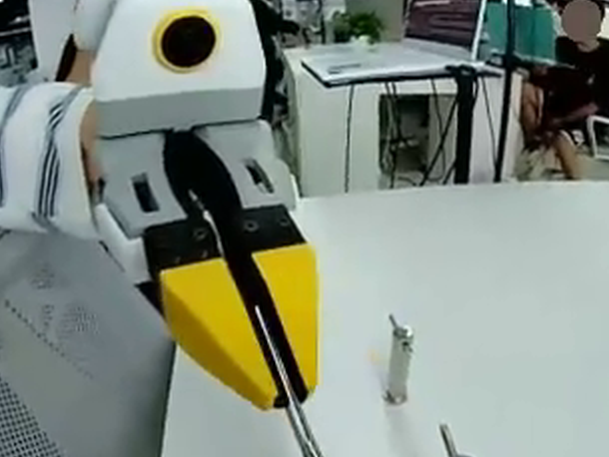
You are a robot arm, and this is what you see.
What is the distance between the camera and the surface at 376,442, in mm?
Somewhere near 250 mm.

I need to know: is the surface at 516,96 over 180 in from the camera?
no

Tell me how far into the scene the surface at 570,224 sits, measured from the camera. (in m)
0.495 m, roughly.

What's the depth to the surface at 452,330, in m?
The surface at 452,330 sits about 0.340 m away.

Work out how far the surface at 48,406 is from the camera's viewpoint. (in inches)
About 8.7 in from the camera.

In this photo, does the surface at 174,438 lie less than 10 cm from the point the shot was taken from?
no

